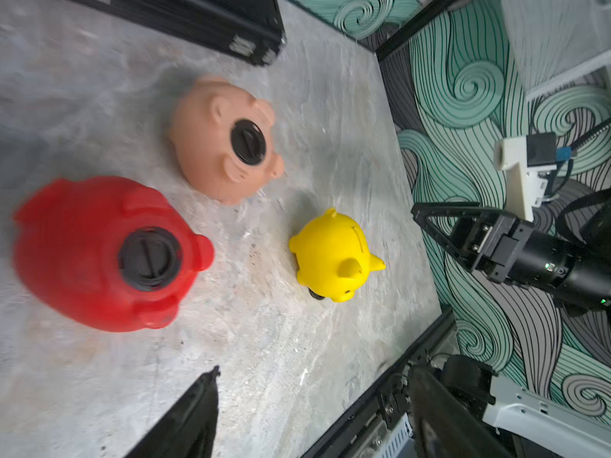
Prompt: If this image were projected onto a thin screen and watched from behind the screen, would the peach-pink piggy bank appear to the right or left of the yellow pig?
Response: Right.

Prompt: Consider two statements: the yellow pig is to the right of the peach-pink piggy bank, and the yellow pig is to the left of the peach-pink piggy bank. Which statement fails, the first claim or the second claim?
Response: The second claim.

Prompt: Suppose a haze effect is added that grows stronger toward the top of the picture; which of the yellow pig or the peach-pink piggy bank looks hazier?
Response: The peach-pink piggy bank.

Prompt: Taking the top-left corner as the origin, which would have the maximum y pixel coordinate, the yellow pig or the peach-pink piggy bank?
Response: The yellow pig.

